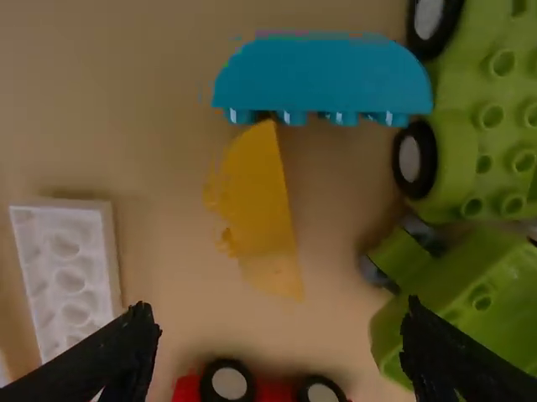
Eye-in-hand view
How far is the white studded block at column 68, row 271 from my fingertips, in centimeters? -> roughly 9.7 centimeters
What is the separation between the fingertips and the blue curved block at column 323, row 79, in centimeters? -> roughly 7.2 centimeters
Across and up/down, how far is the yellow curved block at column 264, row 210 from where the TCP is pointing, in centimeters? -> left: 0.4 centimeters, then up: 2.2 centimeters
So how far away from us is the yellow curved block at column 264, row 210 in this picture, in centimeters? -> roughly 11.2 centimeters
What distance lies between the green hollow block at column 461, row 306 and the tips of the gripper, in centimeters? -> roughly 6.5 centimeters
